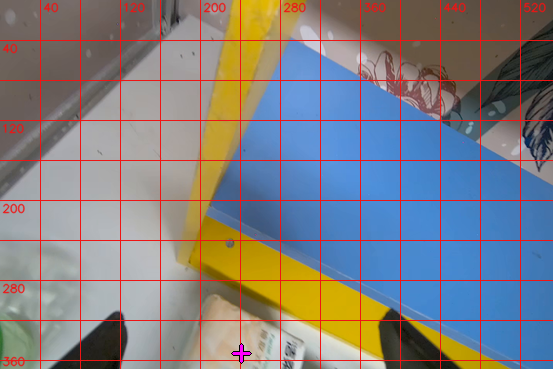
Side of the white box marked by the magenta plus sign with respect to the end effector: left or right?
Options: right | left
left
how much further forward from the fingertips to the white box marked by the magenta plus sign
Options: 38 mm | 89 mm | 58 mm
58 mm
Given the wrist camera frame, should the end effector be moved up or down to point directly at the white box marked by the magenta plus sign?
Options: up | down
down
